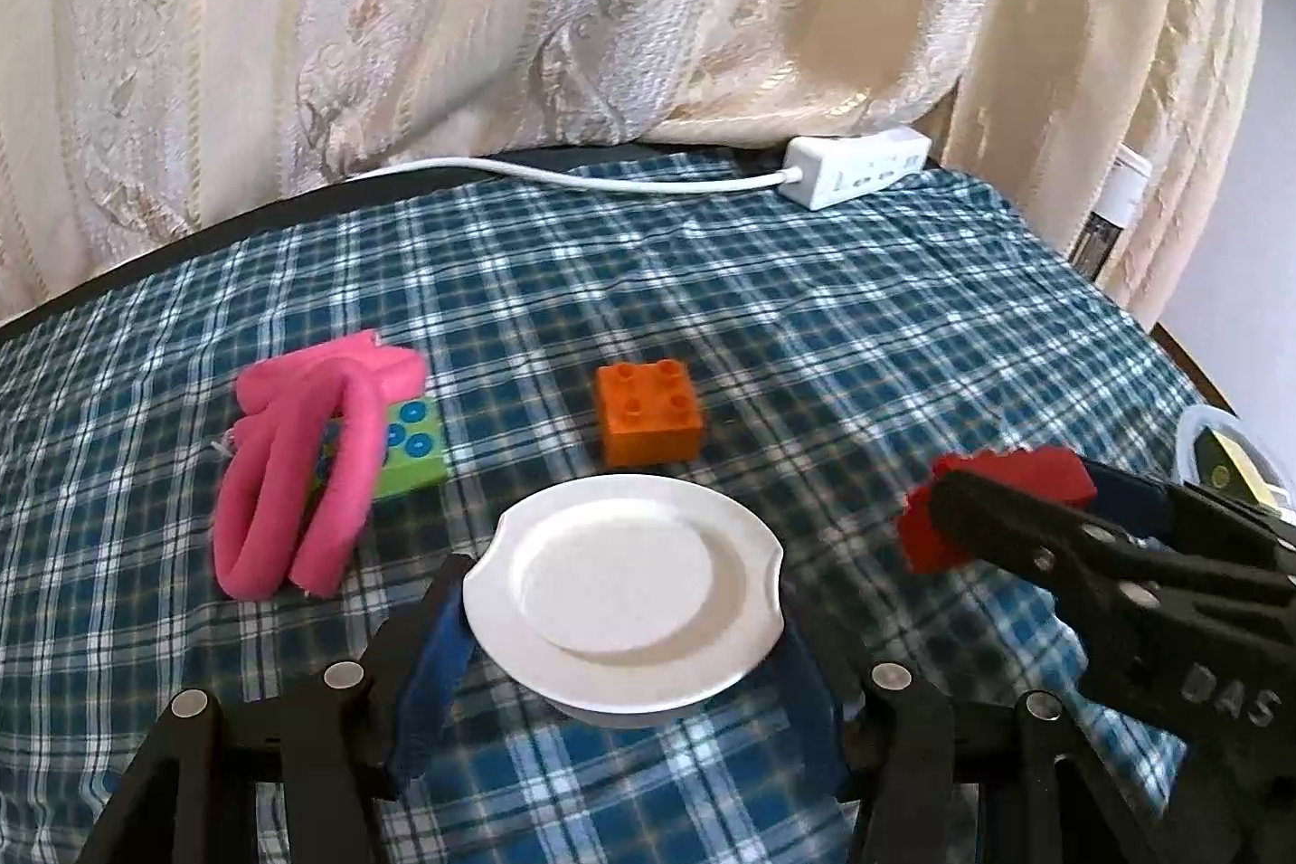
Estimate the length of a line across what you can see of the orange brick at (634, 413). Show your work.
Real size ~ 3.3 cm
Edges: (599, 418), (697, 406)
Size in the image = sqrt((697 - 599)**2 + (418 - 406)**2) = 99 px
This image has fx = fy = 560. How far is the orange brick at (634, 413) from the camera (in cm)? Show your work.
Depth = focal length * real size / size in the image = 560 * 3.3 / 99 = 18.7 cm
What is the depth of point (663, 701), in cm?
8.3
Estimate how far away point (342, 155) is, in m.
0.309
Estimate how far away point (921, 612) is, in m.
0.156
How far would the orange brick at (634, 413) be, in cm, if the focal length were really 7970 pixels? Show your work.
Depth = focal length * real size / size in the image = 7970 * 3.3 / 99 = 265.7 cm
